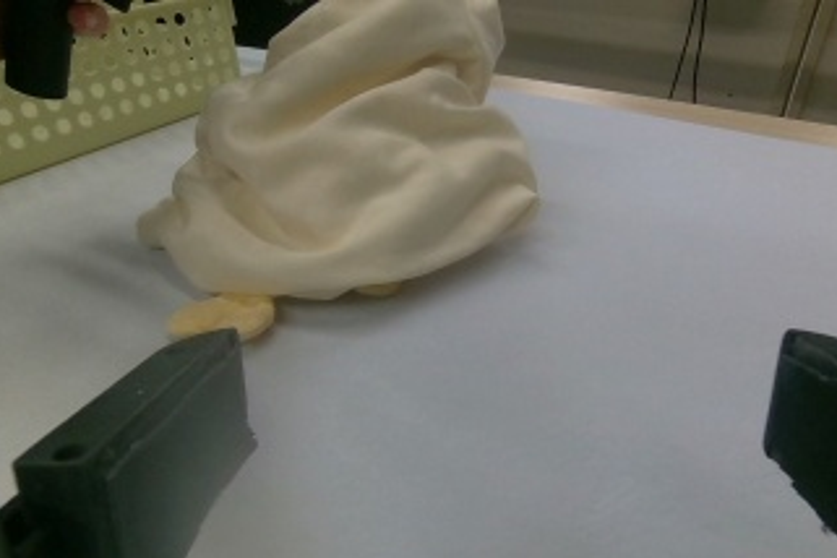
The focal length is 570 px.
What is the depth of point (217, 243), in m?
0.236
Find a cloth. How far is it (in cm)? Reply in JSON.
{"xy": [355, 178], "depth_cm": 23.1}
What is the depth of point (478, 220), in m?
0.246
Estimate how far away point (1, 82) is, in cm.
34.0
